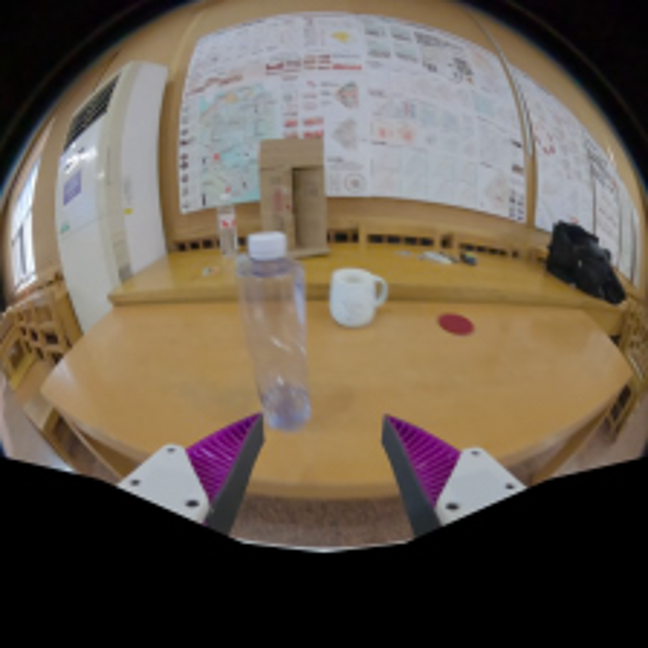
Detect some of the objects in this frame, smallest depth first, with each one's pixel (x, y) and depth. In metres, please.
1. clear plastic bottle: [270, 282]; 0.210 m
2. white mug: [354, 302]; 0.483 m
3. red round coaster: [455, 325]; 0.519 m
4. clear plastic bottle: [227, 218]; 0.767 m
5. cardboard box: [293, 201]; 0.802 m
6. wooden chair: [368, 229]; 0.981 m

